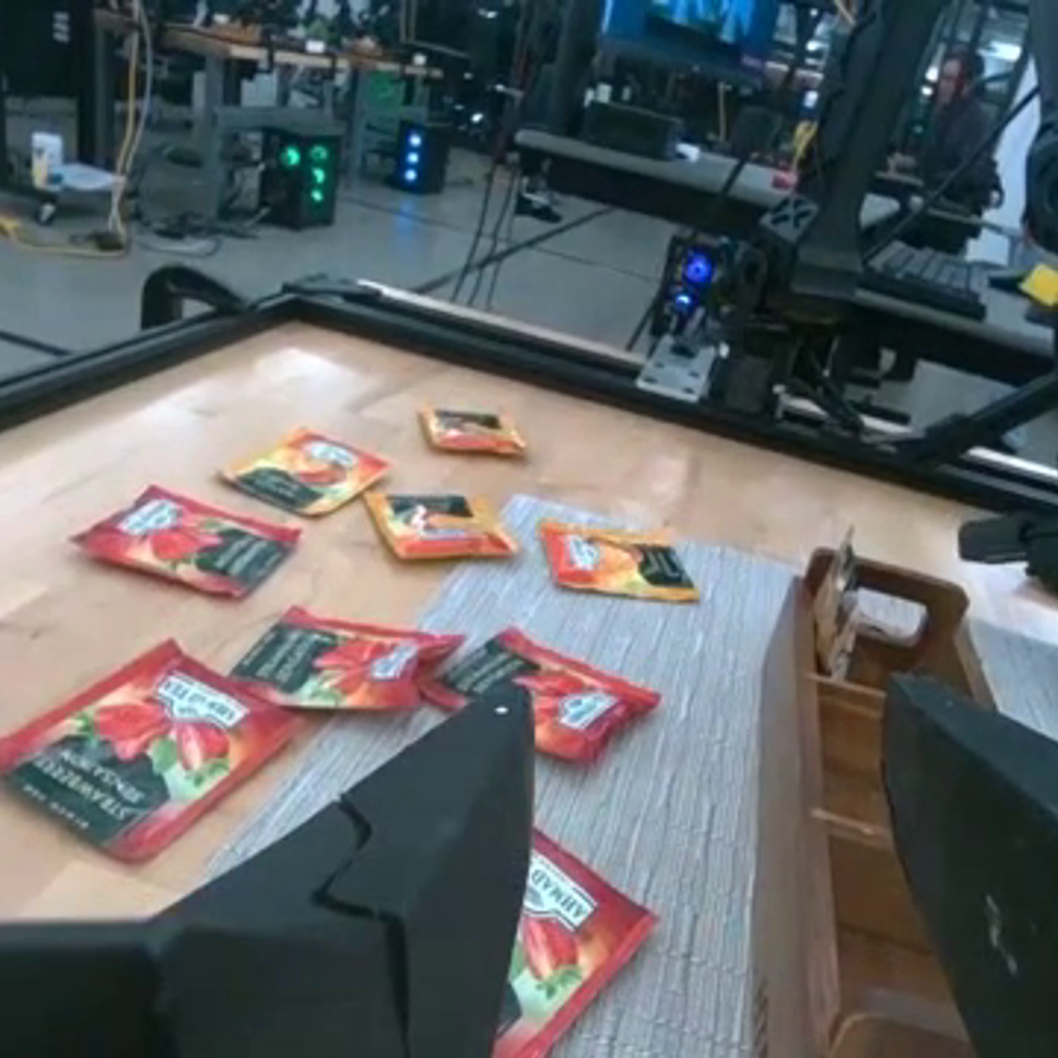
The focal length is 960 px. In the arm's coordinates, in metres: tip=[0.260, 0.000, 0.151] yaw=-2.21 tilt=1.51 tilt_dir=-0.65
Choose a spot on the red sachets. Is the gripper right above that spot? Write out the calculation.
Red sachets: pixel (151, 739)
Where the gripper would land: below the picture
Offset right in the picture ≈ -0.126 m
Offset up in the picture ≈ 0.157 m
Picture right, in the arm's axes = (cos(yaw), sin(yaw)) = (cos(-2.21), sin(-2.21)) = (-0.597, -0.803)
Picture up, in the arm's axes = (-sin(yaw), cos(yaw)) = (0.803, -0.597)
Move = offset right · picture right + offset up · picture up = -0.126 · (-0.597, -0.803) + 0.157 · (0.803, -0.597) = (0.201, 0.007) m
Target = tip + move = (0.260, 0.000) + (0.201, 0.007) = (0.461, 0.007) m
Length of the move = √(0.201² + 0.007²) = 0.201 m
Lined up (within 0.02 m)? 0.201 ≥ 0.02, so no
